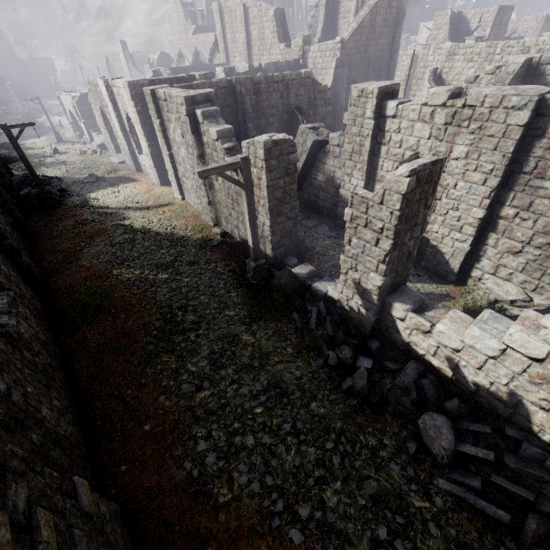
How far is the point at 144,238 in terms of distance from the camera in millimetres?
13945

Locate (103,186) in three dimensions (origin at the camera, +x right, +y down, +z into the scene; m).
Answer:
(-12.95, -6.72, 20.77)

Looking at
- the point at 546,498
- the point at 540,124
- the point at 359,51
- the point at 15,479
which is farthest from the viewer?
the point at 359,51

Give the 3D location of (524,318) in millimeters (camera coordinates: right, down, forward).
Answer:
(4578, 796, 5043)

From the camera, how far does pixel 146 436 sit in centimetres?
640

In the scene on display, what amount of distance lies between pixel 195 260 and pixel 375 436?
30.7 ft

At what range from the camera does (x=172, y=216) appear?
1590cm

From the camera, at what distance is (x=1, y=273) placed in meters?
7.14

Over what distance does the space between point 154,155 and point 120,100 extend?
4773mm

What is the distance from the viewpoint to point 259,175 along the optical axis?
8.91 m

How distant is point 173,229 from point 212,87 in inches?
340

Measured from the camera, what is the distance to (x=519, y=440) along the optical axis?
5531mm

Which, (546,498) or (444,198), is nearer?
(546,498)

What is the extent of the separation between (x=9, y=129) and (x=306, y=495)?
2155cm

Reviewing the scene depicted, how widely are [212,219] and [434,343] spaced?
37.7 feet

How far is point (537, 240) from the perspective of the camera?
8.10 metres

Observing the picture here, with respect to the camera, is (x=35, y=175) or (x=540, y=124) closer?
(x=540, y=124)

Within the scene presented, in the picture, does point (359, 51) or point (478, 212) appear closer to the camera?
point (478, 212)

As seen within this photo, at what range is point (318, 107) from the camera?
20.8m

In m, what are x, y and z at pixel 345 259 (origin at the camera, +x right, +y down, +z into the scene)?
(1.85, -0.42, 7.19)

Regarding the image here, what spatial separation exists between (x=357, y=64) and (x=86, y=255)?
31.1m

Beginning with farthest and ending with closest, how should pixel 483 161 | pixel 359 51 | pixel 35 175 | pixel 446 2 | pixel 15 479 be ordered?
pixel 446 2 → pixel 359 51 → pixel 35 175 → pixel 483 161 → pixel 15 479

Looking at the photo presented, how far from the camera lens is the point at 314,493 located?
17.6 ft
